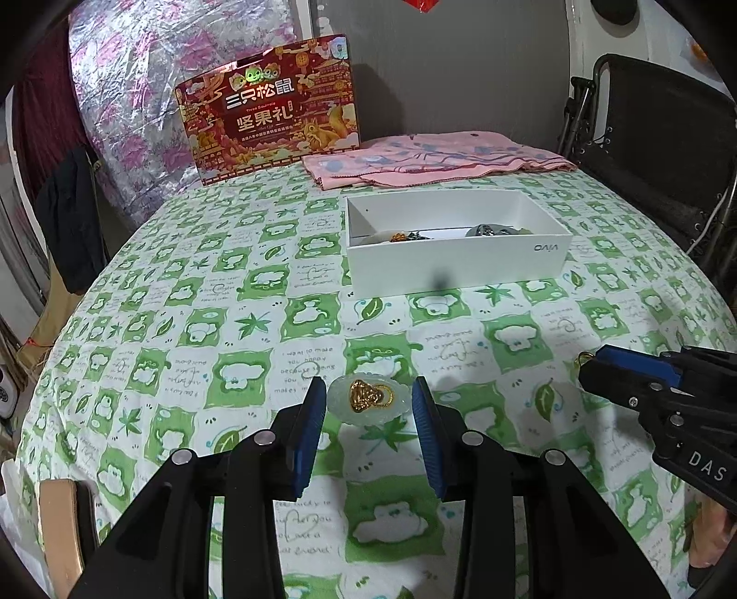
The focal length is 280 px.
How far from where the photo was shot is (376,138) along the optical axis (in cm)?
62.6

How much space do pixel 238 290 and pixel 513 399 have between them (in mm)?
229

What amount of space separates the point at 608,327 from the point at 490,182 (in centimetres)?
29.2

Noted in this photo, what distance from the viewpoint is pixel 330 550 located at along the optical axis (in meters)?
0.095

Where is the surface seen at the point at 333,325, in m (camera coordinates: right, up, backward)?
(-0.026, -0.008, -0.197)

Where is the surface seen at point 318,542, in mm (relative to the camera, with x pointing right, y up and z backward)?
(-24, -106, -98)

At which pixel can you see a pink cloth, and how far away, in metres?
(438, 157), 0.430 metres

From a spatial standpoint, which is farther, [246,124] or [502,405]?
[246,124]

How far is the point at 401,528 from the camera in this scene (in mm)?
101

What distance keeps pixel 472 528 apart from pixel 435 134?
2.707 feet

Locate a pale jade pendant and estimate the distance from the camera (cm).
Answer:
(369, 397), 12.3 cm

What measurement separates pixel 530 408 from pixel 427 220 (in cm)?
20.0

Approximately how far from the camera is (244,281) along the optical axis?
24.0 cm

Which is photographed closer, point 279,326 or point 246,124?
point 279,326

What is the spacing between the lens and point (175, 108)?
18.56 inches

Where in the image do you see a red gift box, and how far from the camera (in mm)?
(272,106), 446 mm

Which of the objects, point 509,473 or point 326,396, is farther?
point 326,396

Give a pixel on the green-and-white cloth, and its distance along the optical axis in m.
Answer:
[258,323], 0.202 m

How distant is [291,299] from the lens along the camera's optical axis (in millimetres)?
219

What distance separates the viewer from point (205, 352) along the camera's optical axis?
18.5 cm

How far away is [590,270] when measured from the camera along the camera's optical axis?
215 mm
